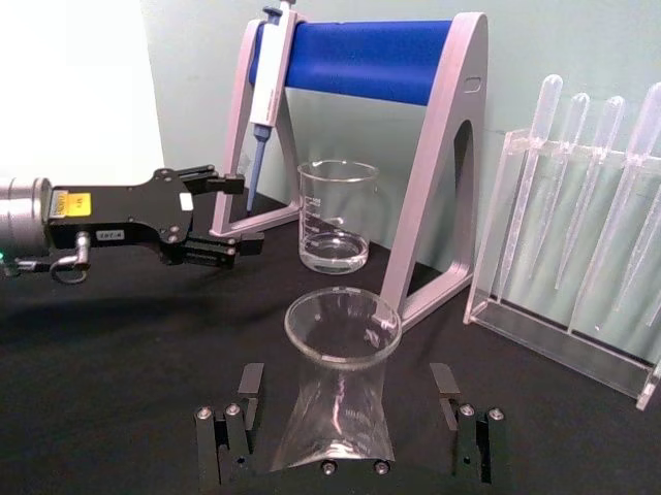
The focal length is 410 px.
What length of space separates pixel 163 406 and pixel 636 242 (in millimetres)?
405

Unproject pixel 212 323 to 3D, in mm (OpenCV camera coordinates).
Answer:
(-110, 72, 387)

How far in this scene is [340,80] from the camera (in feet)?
1.30

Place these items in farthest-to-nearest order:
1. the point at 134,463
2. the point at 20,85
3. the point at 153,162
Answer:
the point at 153,162, the point at 20,85, the point at 134,463

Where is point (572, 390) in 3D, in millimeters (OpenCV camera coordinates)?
(197, 115, 325)

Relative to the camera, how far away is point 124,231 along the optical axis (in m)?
0.29

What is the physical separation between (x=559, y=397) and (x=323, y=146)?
426 mm

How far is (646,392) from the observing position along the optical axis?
307 millimetres

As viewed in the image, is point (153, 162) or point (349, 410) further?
point (153, 162)

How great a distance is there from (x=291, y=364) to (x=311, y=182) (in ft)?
0.64

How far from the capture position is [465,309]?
42.3 centimetres

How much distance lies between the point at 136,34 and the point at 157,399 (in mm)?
866

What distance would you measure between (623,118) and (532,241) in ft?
0.48

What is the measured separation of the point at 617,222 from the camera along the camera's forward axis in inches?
13.81

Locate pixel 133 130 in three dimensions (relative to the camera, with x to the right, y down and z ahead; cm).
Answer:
(-45.4, -27.5, 94.6)

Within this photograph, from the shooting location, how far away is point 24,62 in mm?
767

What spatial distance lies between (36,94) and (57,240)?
708 mm

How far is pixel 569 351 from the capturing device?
35.9 centimetres

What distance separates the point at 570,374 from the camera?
1.117 ft

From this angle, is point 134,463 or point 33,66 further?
point 33,66

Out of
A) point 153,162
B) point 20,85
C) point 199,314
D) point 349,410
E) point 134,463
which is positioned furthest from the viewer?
point 153,162

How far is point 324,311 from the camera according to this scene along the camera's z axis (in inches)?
6.77
